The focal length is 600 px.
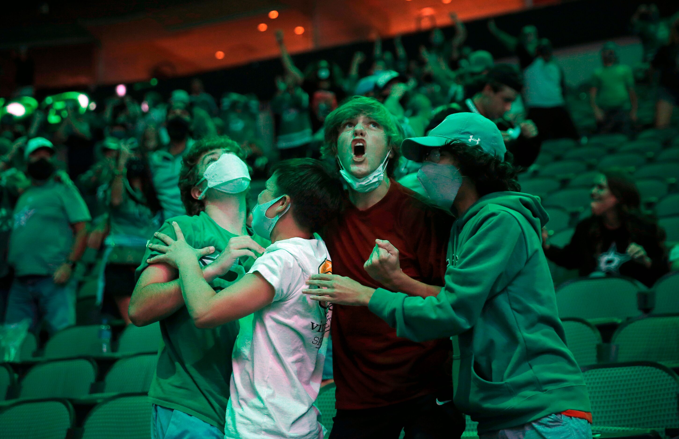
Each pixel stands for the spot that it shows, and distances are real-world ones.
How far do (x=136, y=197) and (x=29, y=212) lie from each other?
1299 millimetres

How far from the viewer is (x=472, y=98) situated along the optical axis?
361 centimetres

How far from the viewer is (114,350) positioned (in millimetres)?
4273

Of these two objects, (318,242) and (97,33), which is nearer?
(318,242)

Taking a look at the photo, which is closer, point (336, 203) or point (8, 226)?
point (336, 203)

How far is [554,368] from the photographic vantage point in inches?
63.2

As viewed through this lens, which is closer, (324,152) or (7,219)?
(324,152)

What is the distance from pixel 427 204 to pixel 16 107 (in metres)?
14.9

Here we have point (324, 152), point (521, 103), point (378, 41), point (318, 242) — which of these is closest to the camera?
point (318, 242)

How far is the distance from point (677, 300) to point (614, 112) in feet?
22.2

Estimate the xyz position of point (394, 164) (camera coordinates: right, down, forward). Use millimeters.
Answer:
(208, -209, 2258)

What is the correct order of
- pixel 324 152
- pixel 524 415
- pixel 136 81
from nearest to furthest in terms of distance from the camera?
pixel 524 415 → pixel 324 152 → pixel 136 81

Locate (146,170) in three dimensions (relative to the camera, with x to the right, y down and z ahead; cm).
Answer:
(-137, -35, 423)

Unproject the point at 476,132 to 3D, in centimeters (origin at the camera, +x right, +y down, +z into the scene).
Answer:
(42, -27, 183)

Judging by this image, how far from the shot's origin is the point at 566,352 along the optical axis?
1640mm

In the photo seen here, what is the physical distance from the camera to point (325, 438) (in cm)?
266

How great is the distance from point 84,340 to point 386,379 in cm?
320

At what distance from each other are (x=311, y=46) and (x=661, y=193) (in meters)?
13.8

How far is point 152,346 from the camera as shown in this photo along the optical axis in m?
4.04

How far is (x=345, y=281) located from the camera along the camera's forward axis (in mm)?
1739

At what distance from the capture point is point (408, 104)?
15.2 ft

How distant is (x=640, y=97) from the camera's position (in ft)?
38.3

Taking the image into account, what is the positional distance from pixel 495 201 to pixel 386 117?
2.07ft
